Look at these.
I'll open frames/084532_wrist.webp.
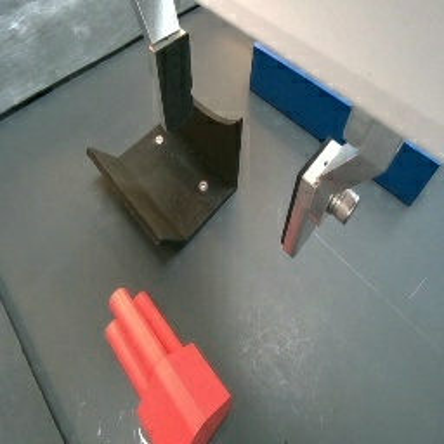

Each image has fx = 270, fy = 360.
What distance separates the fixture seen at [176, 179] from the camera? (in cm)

30.0 centimetres.

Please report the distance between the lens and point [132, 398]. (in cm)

Its depth is about 21.3 centimetres.

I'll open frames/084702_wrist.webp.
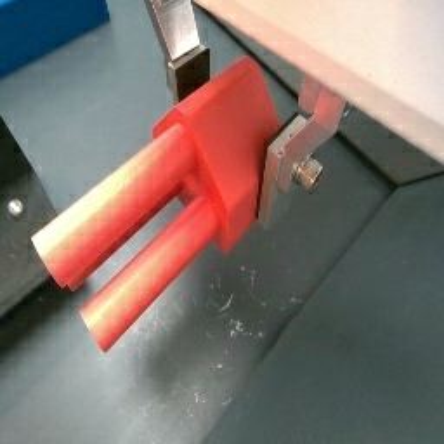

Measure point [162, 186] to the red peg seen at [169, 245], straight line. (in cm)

Around 1.9 centimetres.

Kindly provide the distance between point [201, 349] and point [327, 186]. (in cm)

About 16.1 centimetres, straight-line.

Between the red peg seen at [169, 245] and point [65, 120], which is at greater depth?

Point [65, 120], I'd say.

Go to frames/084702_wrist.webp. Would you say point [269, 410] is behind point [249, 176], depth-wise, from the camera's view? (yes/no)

yes

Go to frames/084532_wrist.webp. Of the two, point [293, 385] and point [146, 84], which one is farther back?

Looks like point [146, 84].

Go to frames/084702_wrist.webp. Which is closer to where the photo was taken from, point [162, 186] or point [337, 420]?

Point [162, 186] is closer to the camera.

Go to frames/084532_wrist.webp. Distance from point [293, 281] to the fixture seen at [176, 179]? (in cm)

My estimate is 14.8 centimetres.

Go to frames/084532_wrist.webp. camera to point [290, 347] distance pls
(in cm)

Roughly 23.0 centimetres from the viewpoint.

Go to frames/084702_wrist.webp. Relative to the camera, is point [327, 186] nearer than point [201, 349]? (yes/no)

no

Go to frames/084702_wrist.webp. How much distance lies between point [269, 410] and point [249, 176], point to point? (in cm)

Estimated: 10.6 centimetres.

